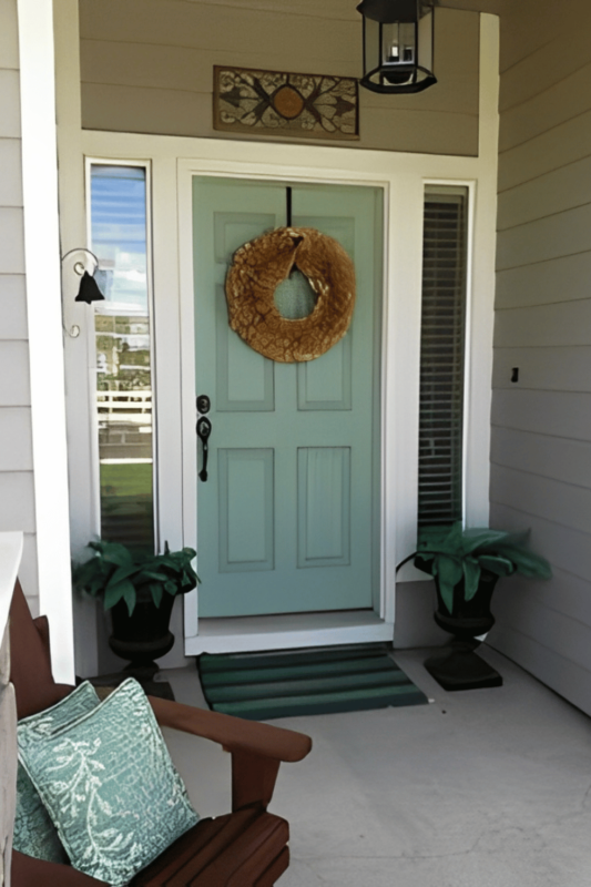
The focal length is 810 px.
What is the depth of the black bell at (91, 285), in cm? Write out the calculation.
Endpoints: (86, 270), (86, 303)
True size: about 11.8 cm
Size in the image = 303 - 270 = 33 px
Distance from the camera = focal length * true size / size in the image = 810 * 11.8 / 33 = 289.6 cm
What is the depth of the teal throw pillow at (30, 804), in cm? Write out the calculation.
Endpoints: (83, 682), (49, 861)
True size: about 33.2 cm
Size in the image = sqrt((83 - 49)^2 + (861 - 682)^2) = 182 px
Distance from the camera = focal length * true size / size in the image = 810 * 33.2 / 182 = 147.8 cm
